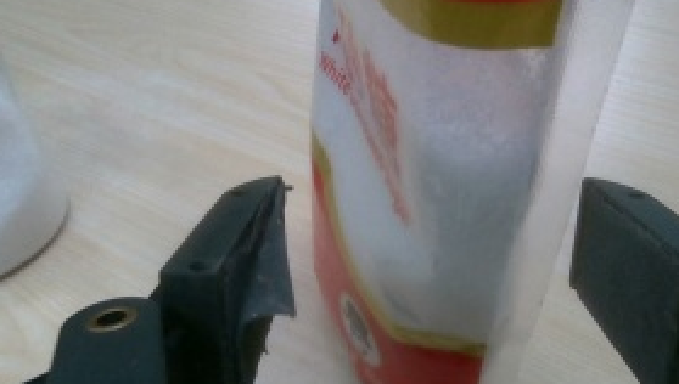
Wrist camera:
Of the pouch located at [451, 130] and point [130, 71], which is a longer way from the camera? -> Point [130, 71]
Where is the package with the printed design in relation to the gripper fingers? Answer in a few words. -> Between the two fingers.
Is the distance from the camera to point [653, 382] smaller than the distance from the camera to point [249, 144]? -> Yes
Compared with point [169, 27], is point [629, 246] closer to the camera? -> Yes
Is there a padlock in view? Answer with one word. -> No
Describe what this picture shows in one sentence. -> A clear package with a red, white and gold design stands on a pale wooden surface between two dark gripper fingers, with part of a whitish object at the left edge.
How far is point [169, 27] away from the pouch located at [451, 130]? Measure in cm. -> ~36.4 cm
